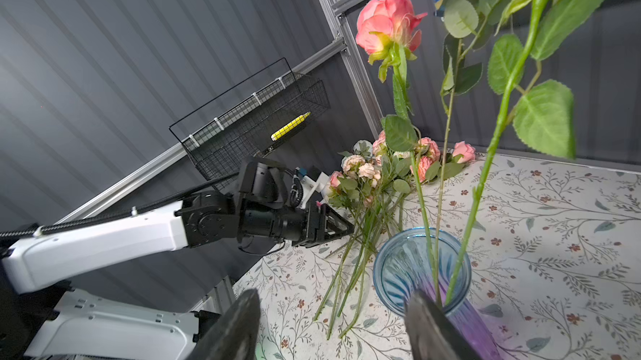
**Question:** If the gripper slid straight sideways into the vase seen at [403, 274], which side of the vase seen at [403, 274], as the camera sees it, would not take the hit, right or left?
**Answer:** Right.

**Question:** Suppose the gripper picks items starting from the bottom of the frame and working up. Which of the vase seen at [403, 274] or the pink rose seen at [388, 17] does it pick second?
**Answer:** The pink rose.

